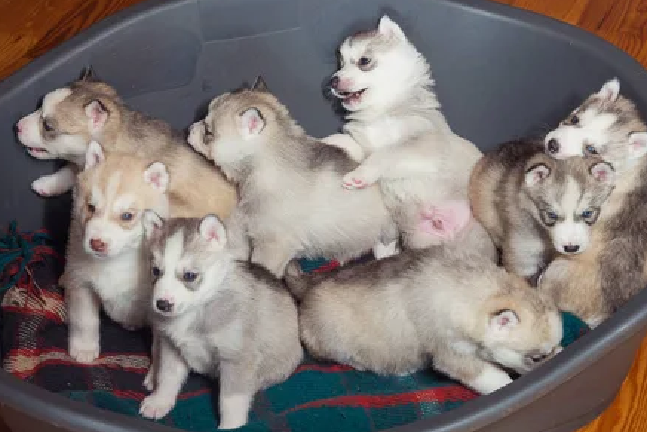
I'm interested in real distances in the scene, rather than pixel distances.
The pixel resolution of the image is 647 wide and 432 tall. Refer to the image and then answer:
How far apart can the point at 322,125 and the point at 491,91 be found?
1.31 ft

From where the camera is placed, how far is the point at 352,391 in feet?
6.92

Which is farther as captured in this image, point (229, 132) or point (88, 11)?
point (88, 11)

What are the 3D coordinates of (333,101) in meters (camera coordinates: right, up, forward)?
(0.02, 0.26, 2.60)

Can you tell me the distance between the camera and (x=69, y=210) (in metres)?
2.44

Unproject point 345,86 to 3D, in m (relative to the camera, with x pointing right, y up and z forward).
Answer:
(0.05, 0.27, 2.39)

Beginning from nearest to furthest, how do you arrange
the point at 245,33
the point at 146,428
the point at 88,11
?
the point at 146,428
the point at 245,33
the point at 88,11

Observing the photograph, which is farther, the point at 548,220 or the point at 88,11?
the point at 88,11

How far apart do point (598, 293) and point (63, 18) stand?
1846mm

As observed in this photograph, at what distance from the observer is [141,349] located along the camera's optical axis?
2259 millimetres

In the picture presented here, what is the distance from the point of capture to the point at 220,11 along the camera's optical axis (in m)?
2.47

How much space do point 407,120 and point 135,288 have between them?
68 cm

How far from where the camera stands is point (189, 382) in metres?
2.17

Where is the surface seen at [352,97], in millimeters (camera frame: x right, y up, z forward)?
(62, 253, 2408)

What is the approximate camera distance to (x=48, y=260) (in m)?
2.34

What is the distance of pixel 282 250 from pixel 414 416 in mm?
441

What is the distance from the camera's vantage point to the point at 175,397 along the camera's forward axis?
2078mm

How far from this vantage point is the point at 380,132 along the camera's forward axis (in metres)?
2.39

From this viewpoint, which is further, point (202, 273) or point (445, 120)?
point (445, 120)

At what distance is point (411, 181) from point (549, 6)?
1.17m

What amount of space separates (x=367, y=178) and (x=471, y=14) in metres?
0.46

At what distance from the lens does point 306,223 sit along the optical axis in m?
2.25

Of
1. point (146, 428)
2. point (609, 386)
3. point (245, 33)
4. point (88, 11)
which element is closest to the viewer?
point (146, 428)
